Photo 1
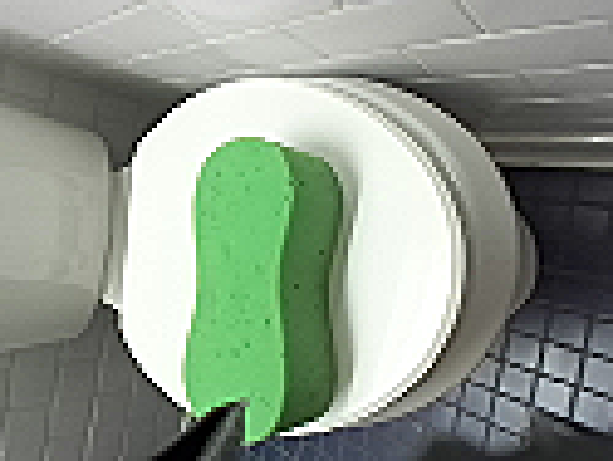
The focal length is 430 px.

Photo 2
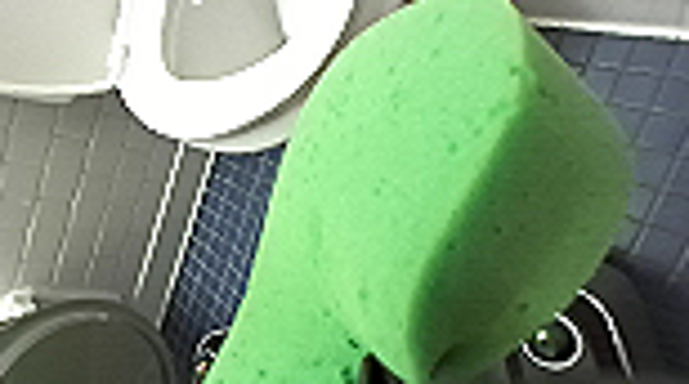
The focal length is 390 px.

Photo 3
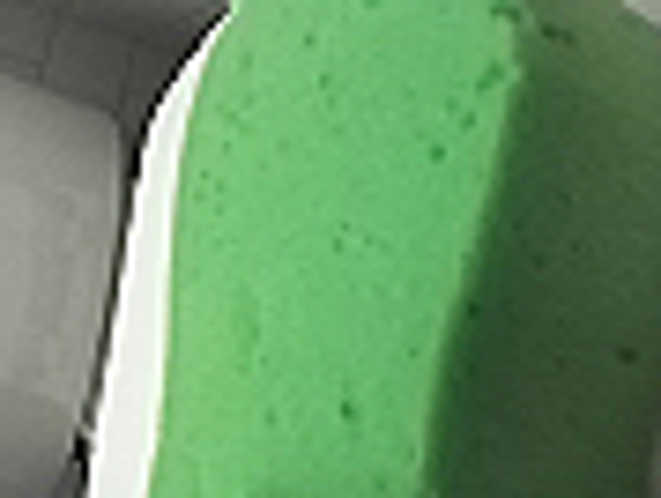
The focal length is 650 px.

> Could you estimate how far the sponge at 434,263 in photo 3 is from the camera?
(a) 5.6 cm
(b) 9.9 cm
b
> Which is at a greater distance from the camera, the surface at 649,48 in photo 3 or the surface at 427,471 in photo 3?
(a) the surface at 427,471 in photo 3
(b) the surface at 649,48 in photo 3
b
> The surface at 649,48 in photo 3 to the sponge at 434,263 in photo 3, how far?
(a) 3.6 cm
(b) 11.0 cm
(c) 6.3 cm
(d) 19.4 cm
c
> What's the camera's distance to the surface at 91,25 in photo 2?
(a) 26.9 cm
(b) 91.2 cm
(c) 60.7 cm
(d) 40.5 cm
c
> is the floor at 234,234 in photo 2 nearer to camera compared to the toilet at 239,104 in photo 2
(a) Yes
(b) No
b
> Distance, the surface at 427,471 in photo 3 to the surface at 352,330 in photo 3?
2.6 cm
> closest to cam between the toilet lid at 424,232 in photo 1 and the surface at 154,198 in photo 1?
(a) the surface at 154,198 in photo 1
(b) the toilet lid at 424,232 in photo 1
b
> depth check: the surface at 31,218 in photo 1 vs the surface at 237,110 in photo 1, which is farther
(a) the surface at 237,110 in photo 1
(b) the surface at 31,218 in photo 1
b
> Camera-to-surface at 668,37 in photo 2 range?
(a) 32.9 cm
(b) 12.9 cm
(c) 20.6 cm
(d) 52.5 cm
d
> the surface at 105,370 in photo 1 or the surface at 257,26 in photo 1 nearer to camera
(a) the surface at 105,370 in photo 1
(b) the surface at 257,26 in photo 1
b
